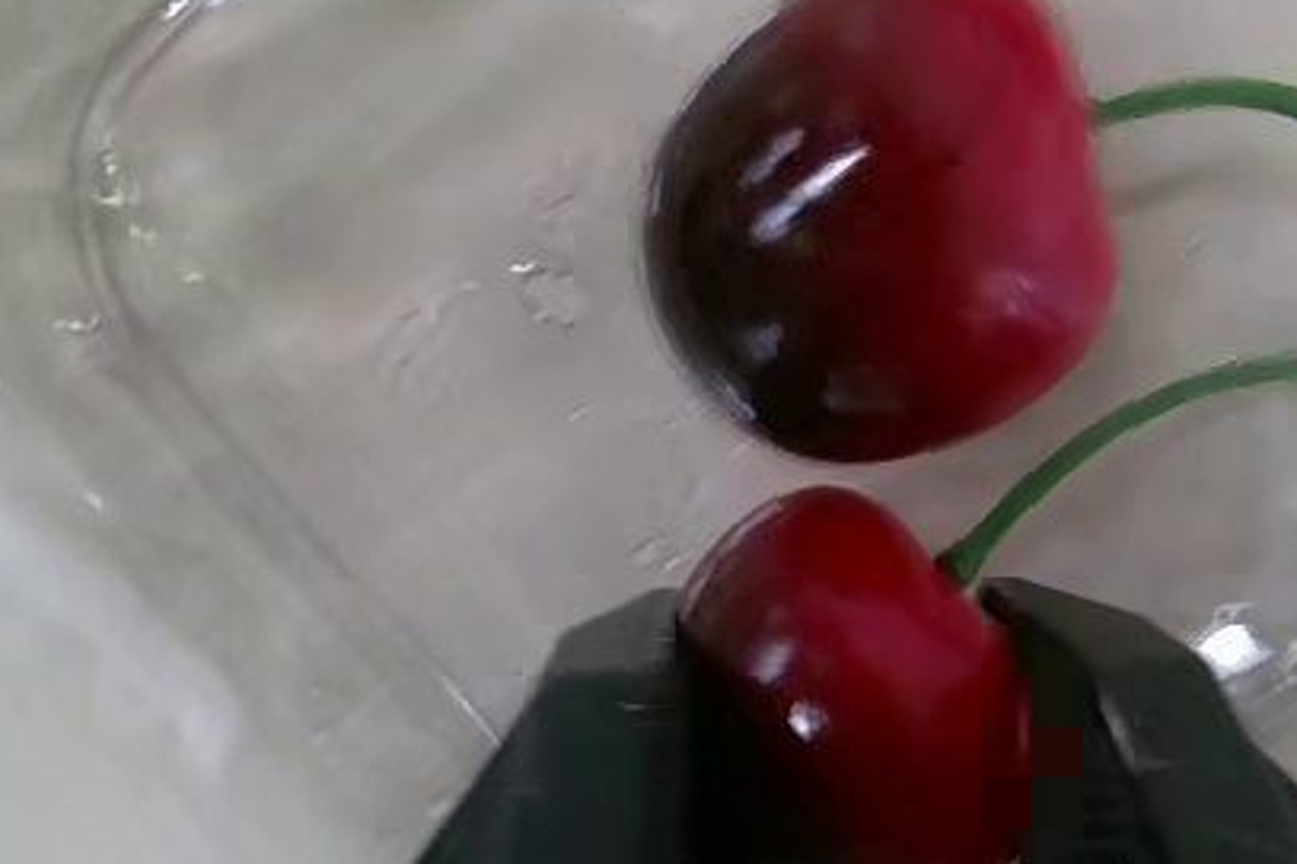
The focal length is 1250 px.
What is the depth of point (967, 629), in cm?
8.6
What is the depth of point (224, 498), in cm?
11.0
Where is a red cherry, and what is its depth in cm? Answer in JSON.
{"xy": [877, 221], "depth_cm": 8.1}
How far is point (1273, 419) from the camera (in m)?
0.104
